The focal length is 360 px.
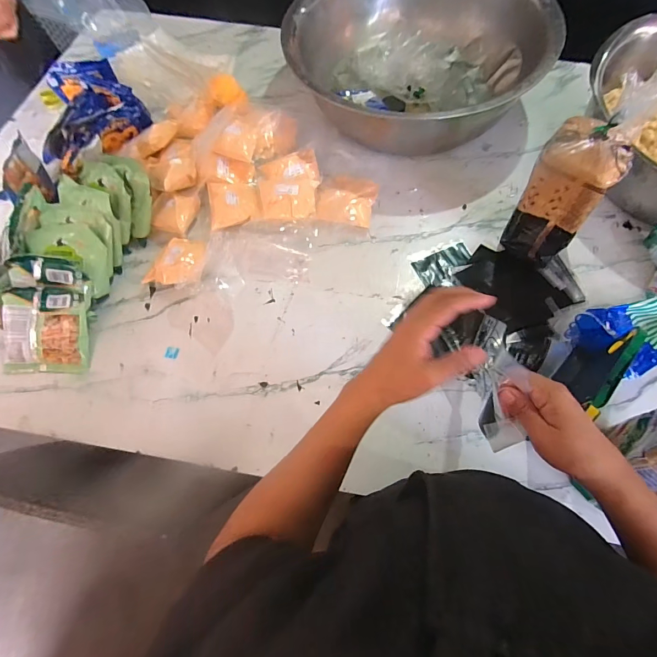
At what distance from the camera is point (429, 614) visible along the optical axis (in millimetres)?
189

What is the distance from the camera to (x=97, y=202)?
2.395ft

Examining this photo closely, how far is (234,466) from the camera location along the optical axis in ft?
1.942

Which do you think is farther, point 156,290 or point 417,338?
point 156,290

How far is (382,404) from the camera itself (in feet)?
1.107

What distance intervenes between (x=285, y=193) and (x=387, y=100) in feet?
1.328

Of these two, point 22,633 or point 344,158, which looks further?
point 22,633

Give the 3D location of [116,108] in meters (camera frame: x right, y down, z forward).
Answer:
(-0.448, -0.470, 0.839)

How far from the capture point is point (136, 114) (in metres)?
0.861

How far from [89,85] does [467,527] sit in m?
1.132

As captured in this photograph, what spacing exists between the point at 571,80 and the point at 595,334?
0.731m

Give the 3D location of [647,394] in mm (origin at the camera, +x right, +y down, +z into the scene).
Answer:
(568, 119, 598)

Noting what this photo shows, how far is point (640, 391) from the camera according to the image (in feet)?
1.973

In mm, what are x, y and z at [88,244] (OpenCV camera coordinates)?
(-431, -150, 706)

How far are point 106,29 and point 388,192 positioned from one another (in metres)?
0.910

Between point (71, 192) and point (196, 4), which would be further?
point (196, 4)

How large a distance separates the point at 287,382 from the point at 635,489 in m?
0.498

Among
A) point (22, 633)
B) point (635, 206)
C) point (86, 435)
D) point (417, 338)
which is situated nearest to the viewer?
point (417, 338)

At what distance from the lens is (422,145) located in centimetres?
83.6

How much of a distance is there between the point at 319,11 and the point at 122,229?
722 mm

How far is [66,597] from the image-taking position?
3.819 ft

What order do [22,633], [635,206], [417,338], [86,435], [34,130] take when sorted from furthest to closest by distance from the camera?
1. [22,633]
2. [34,130]
3. [635,206]
4. [86,435]
5. [417,338]

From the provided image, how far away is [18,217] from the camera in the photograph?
71.9 centimetres
